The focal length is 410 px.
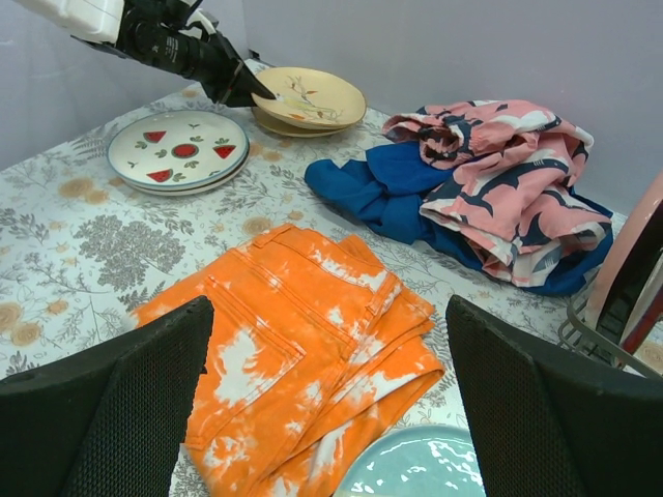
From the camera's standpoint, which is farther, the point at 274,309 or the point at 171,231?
the point at 171,231

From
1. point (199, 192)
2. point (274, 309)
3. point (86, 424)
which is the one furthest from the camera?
point (199, 192)

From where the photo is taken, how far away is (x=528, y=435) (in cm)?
8.5

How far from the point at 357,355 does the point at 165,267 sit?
262mm

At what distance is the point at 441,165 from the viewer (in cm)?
54.7

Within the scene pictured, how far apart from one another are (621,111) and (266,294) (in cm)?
54.2

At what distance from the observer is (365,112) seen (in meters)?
0.690

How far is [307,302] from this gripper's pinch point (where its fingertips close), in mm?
286

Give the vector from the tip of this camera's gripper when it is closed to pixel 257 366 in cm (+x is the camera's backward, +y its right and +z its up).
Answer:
(-23.9, -7.0, -8.9)

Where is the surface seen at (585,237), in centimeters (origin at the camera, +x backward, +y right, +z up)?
(-46.3, 29.1, 1.8)

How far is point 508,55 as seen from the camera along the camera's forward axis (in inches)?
23.77

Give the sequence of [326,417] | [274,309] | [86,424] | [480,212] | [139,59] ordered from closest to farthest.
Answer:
1. [86,424]
2. [326,417]
3. [274,309]
4. [480,212]
5. [139,59]

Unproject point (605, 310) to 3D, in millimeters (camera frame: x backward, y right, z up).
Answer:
(-369, 251, -52)

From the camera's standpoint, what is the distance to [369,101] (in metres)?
0.795

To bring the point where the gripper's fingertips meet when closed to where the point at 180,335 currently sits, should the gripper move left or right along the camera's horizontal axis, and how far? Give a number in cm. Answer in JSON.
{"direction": "left", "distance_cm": 4.2}

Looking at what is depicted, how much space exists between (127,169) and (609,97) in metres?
0.685

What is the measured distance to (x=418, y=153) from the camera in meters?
0.589

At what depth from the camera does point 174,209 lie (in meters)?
0.564

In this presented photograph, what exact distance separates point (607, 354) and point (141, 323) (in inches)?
19.26

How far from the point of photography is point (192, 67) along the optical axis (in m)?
0.574

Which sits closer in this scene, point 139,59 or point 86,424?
point 86,424

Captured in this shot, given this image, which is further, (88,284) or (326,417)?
(88,284)

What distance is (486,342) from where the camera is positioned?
0.109m

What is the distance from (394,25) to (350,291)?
1.646 feet

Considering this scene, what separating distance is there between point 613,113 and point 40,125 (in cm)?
87.3

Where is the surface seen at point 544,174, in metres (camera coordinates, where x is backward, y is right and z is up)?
(-0.503, 0.264, 0.098)

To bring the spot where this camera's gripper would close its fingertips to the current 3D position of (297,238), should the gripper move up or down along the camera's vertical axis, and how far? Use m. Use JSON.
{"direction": "up", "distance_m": 0.036}
